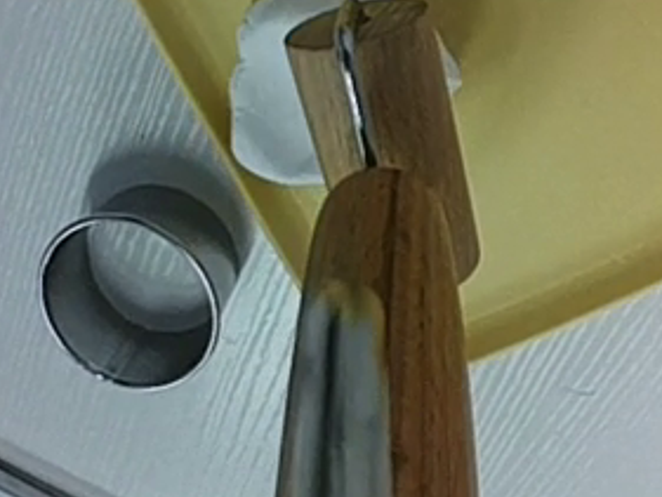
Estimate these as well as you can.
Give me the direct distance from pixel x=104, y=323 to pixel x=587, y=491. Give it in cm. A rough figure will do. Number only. 19
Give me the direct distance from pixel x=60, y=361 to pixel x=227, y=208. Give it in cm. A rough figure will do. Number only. 10
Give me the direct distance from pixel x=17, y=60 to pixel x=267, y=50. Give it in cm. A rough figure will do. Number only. 9
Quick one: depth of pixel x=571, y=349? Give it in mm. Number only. 271
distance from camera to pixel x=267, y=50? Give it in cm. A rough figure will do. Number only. 23
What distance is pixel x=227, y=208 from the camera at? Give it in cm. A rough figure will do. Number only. 27
